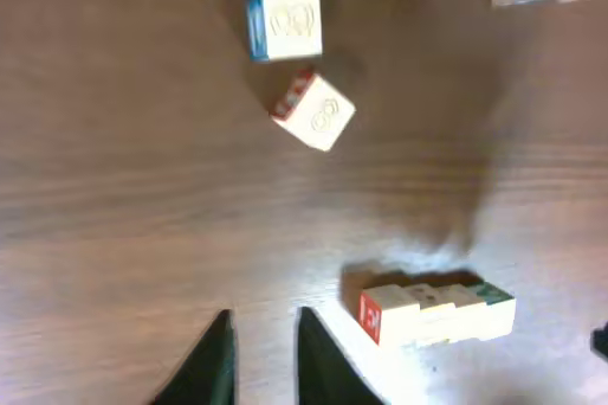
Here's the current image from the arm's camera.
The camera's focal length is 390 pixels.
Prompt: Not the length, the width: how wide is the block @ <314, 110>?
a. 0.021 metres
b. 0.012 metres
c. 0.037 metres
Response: c

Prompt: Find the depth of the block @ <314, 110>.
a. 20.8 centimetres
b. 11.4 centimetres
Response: a

